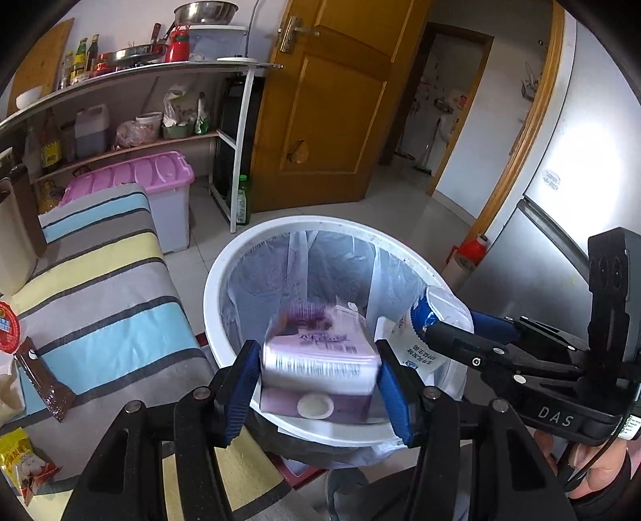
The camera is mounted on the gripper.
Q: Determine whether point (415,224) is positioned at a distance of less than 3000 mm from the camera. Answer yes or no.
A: yes
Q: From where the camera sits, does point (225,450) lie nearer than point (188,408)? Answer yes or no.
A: no
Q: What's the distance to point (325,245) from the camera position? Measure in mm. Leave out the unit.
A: 305
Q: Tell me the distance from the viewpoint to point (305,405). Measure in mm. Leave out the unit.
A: 101
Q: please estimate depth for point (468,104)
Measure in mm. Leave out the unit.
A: 1495
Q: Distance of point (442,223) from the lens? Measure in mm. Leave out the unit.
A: 1822
